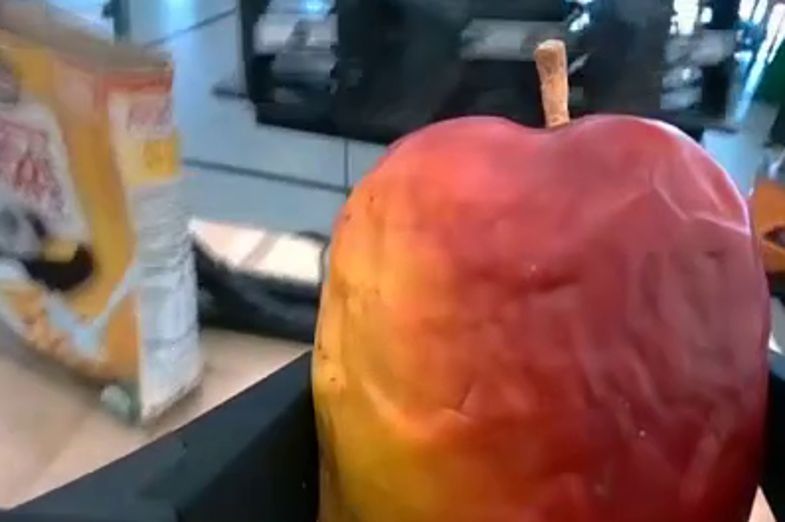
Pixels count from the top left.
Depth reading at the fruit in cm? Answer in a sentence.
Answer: The picture puts the fruit at a depth of 7.4 cm.
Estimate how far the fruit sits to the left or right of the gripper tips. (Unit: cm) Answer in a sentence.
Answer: The lateral shift required before the jaws line up with the fruit is 0.4 cm to the left.
